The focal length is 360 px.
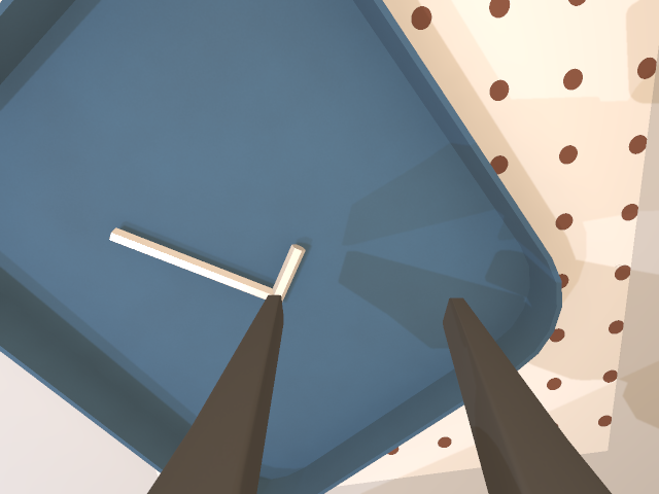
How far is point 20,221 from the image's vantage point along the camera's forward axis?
0.16 metres

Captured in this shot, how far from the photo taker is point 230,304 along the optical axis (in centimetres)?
17.3

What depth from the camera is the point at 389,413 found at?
19.4 cm

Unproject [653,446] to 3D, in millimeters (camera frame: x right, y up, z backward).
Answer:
(192, -118, -212)

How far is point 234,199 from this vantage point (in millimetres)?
157

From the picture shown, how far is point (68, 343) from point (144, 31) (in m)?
0.15

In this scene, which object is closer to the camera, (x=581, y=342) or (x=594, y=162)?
(x=594, y=162)

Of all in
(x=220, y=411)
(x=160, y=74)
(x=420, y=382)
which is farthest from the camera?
(x=420, y=382)

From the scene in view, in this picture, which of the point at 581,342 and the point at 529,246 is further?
the point at 581,342

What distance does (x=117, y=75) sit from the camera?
0.463 ft

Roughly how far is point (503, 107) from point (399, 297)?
96 mm

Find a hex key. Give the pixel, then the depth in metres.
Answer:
(212, 270), 0.162 metres

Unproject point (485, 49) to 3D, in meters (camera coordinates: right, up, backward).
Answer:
(0.063, 0.080, -0.145)

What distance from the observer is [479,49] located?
14.5 centimetres

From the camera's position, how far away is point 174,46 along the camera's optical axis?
139 millimetres

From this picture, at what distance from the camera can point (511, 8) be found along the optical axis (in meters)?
0.14

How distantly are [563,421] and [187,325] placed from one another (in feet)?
0.70

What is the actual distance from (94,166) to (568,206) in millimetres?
212

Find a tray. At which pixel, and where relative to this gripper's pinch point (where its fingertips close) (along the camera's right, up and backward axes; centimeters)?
(233,191), offset (-5.5, 4.7, -2.2)
